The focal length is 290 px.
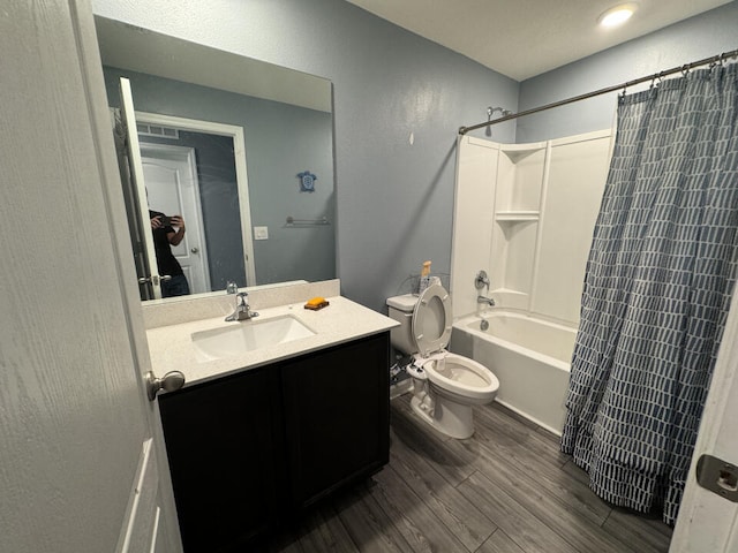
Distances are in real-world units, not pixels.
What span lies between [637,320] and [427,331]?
107 cm

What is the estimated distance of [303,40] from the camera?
1.50m

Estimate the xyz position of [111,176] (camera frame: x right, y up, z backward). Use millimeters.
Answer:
(-478, 185, -545)

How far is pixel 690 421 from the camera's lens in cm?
125

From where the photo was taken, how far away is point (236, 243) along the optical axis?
5.07 ft

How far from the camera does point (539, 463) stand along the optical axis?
1659mm

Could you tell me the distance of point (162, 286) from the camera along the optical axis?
4.47 feet

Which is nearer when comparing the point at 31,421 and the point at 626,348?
the point at 31,421

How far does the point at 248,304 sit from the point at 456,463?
145cm

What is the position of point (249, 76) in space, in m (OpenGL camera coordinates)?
(-0.58, 0.97, -1.43)

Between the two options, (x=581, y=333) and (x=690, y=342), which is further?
(x=581, y=333)

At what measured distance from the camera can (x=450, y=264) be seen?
7.94 ft

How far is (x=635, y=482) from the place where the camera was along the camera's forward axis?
53.7 inches

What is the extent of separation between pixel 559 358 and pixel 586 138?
170 cm

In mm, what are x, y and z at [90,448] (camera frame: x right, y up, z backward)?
(-326, -202, -344)

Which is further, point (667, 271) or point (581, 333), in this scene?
point (581, 333)

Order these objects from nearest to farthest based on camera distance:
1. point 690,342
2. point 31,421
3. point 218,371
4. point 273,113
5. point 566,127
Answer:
point 31,421
point 218,371
point 690,342
point 273,113
point 566,127

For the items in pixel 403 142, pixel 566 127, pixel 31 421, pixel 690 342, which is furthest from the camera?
pixel 566 127

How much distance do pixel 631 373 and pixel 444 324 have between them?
98 centimetres

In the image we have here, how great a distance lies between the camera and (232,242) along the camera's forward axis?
153 cm

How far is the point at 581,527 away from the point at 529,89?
118 inches

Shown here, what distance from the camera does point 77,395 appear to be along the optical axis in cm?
32

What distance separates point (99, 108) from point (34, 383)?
20.2 inches
